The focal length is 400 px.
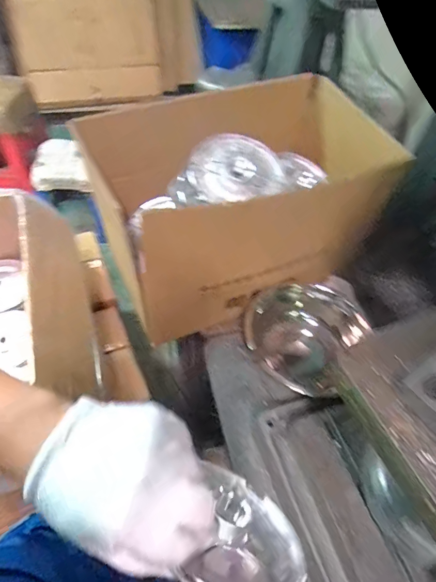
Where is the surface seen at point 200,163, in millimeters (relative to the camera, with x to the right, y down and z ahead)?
(-25, -187, 581)

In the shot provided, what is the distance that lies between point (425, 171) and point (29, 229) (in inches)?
29.51

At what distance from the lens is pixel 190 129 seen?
2.304 feet

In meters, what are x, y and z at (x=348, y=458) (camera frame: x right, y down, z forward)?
(0.185, 0.238, 0.561)

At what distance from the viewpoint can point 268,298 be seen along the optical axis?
2.453ft

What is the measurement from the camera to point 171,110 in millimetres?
669

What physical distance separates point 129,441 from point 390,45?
5.361ft

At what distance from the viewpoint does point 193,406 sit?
1.095m

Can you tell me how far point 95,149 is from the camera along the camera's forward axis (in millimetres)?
684

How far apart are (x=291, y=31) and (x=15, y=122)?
128.8cm

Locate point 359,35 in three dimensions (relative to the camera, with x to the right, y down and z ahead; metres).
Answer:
(0.502, -0.906, 1.404)

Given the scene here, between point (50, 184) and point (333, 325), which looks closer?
point (333, 325)

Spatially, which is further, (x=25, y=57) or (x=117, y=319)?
(x=25, y=57)

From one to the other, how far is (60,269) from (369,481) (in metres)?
0.659

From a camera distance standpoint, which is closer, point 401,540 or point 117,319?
point 401,540

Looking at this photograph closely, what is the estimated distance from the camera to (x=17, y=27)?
2.119 meters

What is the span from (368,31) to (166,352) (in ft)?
4.282

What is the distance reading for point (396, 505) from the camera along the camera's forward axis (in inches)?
19.38

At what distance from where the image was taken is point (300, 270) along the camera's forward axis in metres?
0.748

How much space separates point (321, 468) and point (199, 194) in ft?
1.419

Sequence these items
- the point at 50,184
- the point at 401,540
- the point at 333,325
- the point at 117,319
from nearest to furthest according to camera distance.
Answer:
the point at 401,540 < the point at 333,325 < the point at 117,319 < the point at 50,184

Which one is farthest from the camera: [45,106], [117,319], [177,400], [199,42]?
[199,42]

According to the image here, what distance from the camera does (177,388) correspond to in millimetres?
1125
